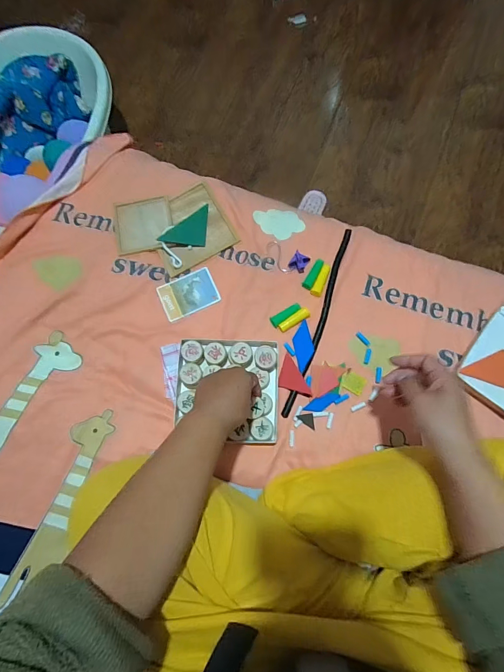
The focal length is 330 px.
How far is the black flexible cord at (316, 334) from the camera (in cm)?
57.1
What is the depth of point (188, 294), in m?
0.595
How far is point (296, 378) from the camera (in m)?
0.545
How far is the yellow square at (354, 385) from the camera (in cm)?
55.3
